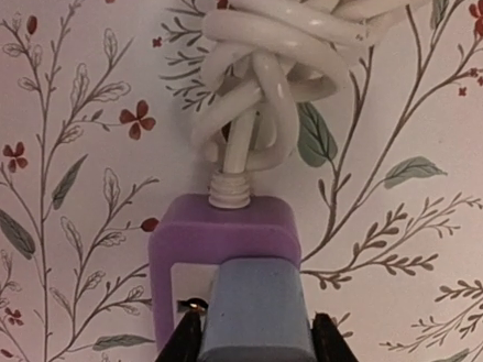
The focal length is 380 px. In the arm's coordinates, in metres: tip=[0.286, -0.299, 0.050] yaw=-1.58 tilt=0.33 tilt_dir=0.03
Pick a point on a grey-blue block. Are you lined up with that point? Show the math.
Grey-blue block: at (253, 330)
Spot straight below the gripper: (257, 332)
Offset right in the picture ≈ -0.001 m
Offset up in the picture ≈ 0.013 m
Picture right, in the arm's axes = (cos(yaw), sin(yaw)) = (cos(-1.58), sin(-1.58)) = (-0.009, -1.000)
Picture up, in the arm's axes = (-sin(yaw), cos(yaw)) = (1.000, -0.009)
Move = offset right * picture right + offset up * picture up = -0.001 * (-0.009, -1.000) + 0.013 * (1.000, -0.009) = (0.013, 0.001) m
Target = tip + move = (0.286, -0.299) + (0.013, 0.001) = (0.299, -0.298) m
Length of the move = sqrt(0.013^2 + 0.001^2) = 0.013 m
Lined up (within 0.02 m)? 0.013 < 0.02, so yes
